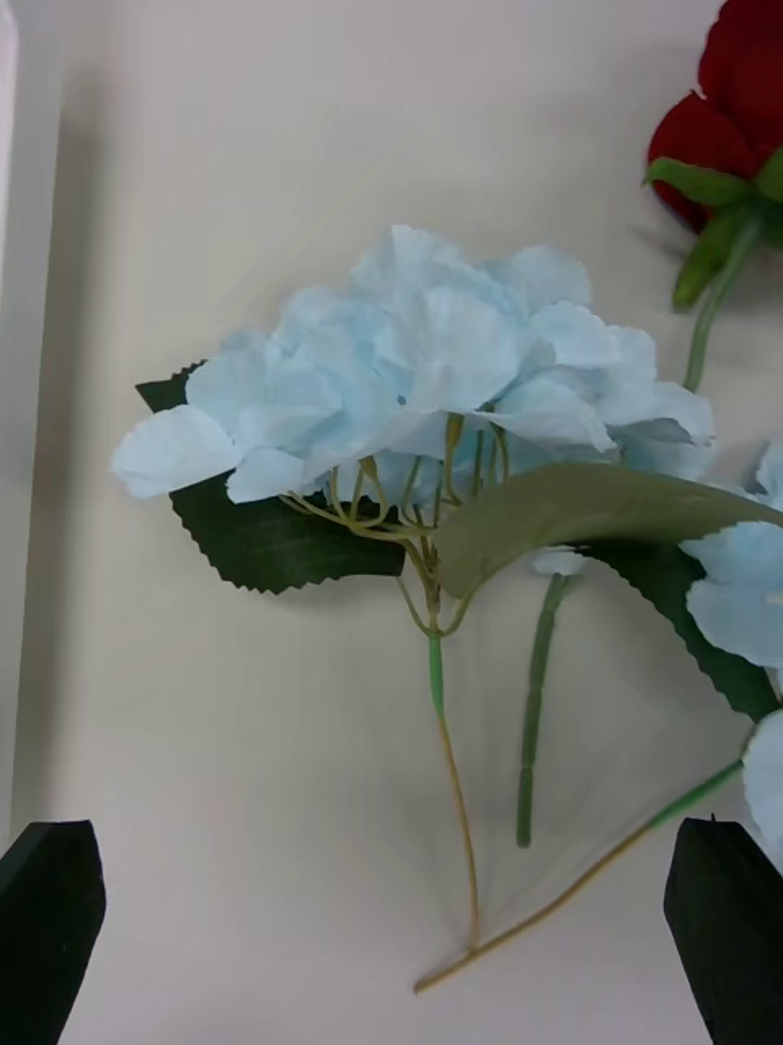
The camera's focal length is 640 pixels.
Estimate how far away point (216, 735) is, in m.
0.264
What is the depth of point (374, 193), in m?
0.223
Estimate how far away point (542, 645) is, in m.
0.258
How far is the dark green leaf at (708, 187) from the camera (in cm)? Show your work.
True span ≈ 3.0 cm
Endpoints: (647, 170), (743, 197)
Apparent span = √((743 − 647)² + (197 − 170)²) = 100 px
Depth = focal length × true span / apparent span = 640 × 3.0 / 100 = 19.2 cm
